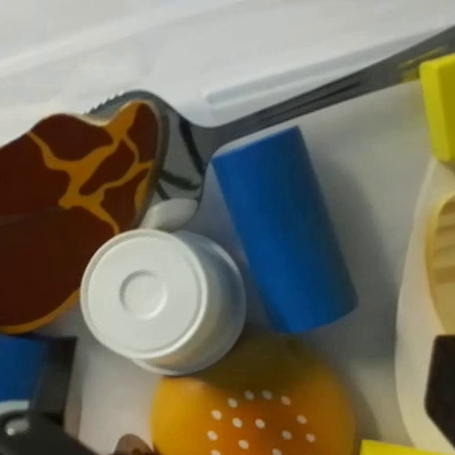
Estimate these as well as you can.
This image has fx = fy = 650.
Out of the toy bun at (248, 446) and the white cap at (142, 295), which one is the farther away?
the toy bun
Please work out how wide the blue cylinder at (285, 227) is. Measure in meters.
It measures about 0.03 m.
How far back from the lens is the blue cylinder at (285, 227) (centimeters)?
Somewhere near 20 cm.
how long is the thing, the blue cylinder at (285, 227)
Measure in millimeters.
I'd guess 60 mm.
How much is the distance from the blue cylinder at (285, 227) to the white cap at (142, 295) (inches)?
Roughly 2 in.
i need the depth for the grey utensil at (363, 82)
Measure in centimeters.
Roughly 21 cm.
